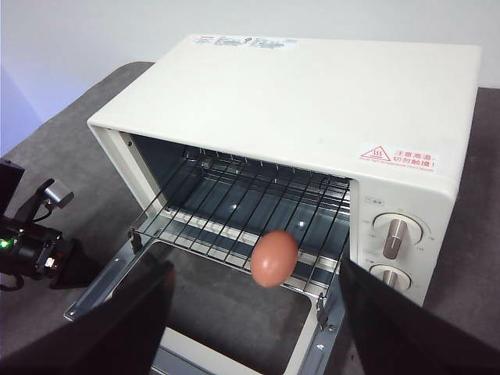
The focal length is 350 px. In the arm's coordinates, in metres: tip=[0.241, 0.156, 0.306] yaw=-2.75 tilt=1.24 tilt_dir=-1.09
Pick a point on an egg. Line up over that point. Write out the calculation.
Egg: at (273, 261)
Going straight down, the gripper lands at: (294, 366)
Error right in the image ≈ -0.027 m
Error up in the image ≈ 0.142 m
Image right, in the arm's axes = (cos(yaw), sin(yaw)) = (cos(-2.75), sin(-2.75)) = (-0.924, -0.382)
Image up, in the arm's axes = (-sin(yaw), cos(yaw)) = (0.382, -0.924)
Move = error right * image right + error up * image up = -0.027 * (-0.924, -0.382) + 0.142 * (0.382, -0.924) = (0.079, -0.121) m
New position = tip + move = (0.241, 0.156) + (0.079, -0.121) = (0.320, 0.035) m
Length of the move = sqrt(0.079^2 + (-0.121)^2) = 0.145 m
Lined up to begin with (within 0.02 m)? 0.145 >= 0.02, so no
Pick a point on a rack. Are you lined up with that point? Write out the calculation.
Rack: at (217, 201)
Going straight down, the gripper lands at: (294, 366)
Error right in the image ≈ -0.118 m
Error up in the image ≈ 0.308 m
Image right, in the arm's axes = (cos(yaw), sin(yaw)) = (cos(-2.75), sin(-2.75)) = (-0.924, -0.382)
Image up, in the arm's axes = (-sin(yaw), cos(yaw)) = (0.382, -0.924)
Move = error right * image right + error up * image up = -0.118 * (-0.924, -0.382) + 0.308 * (0.382, -0.924) = (0.227, -0.240) m
New position = tip + move = (0.241, 0.156) + (0.227, -0.240) = (0.468, -0.084) m
Length of the move = sqrt(0.227^2 + (-0.240)^2) = 0.330 m
Lined up (within 0.02 m)? 0.330 >= 0.02, so no
